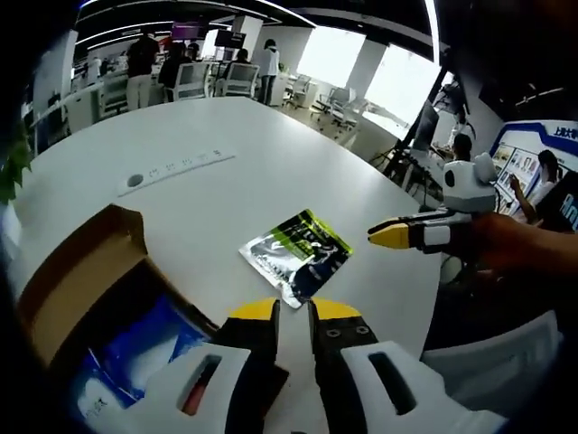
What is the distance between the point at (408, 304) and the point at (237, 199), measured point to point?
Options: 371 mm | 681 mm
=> 371 mm
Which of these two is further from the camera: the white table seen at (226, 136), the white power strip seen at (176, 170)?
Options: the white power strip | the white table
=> the white table
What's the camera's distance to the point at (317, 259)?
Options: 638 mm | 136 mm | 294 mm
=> 294 mm
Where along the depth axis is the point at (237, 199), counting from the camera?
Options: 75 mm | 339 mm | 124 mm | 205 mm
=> 339 mm
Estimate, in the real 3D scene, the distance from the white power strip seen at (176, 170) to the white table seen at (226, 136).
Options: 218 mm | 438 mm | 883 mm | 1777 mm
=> 218 mm
